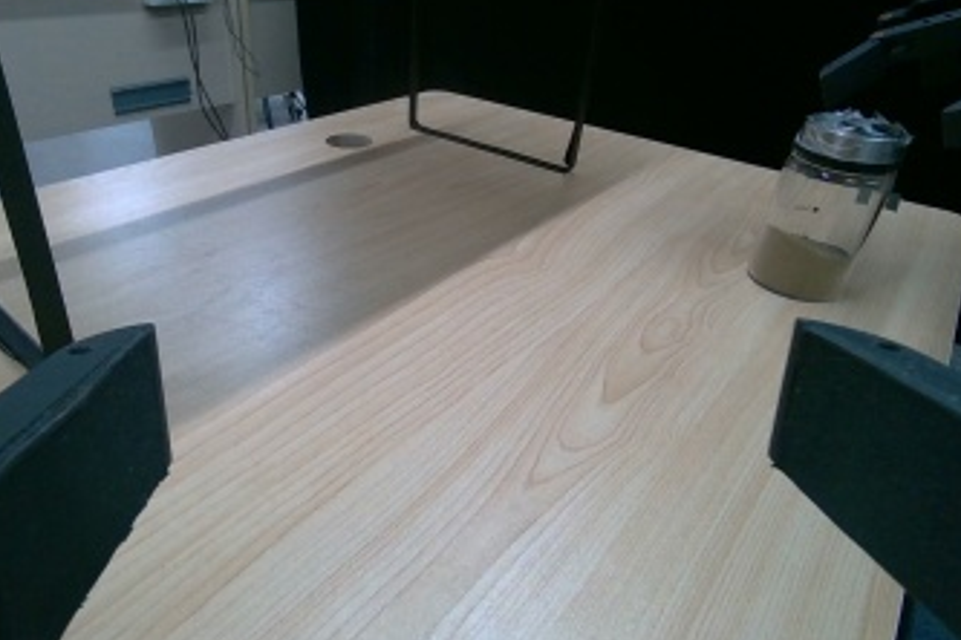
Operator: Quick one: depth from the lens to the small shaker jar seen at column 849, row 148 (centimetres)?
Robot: 35.1 centimetres.
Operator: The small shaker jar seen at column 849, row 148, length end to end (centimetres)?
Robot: 11.0 centimetres.
